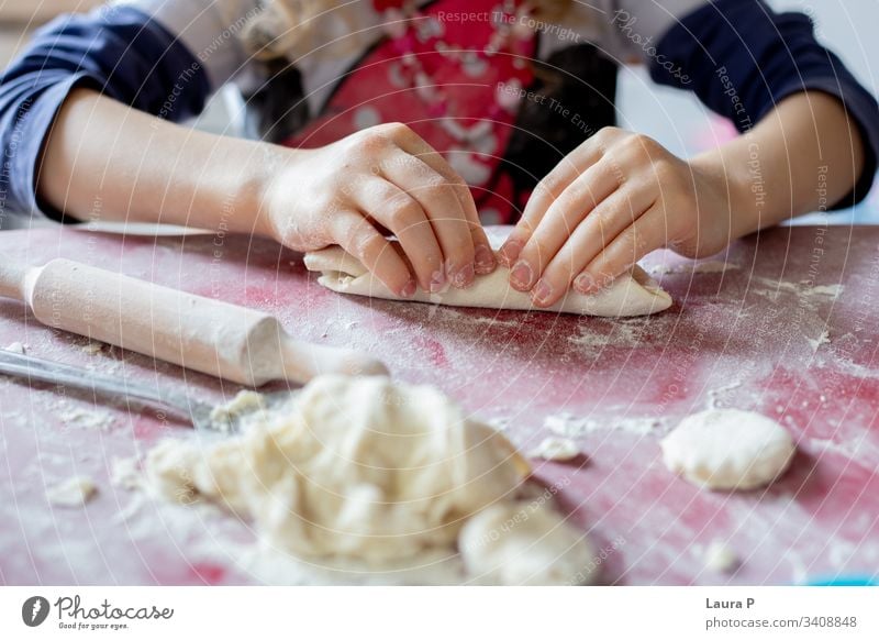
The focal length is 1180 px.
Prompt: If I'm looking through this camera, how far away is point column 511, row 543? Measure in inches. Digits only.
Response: 18.1

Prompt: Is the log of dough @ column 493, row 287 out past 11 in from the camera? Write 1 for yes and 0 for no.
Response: 1

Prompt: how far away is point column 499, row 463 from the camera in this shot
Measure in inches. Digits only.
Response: 18.9

